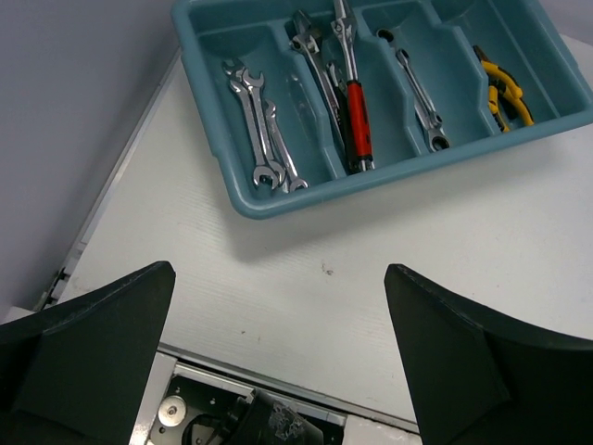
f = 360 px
What's the forward offset of the silver wrench located at (254, 85) from the fingertips along the tool axis? Use a full sentence.
The remaining forward travel before the fingers are even with the silver wrench located at (254, 85) is 38.0 cm.
Need the left-right offset of the silver wrench located at (254, 85) wrt the fingertips. Use a full sentence.
Seen from the wrist camera, the silver wrench located at (254, 85) is offset from the fingertips by 4.9 cm to the left.
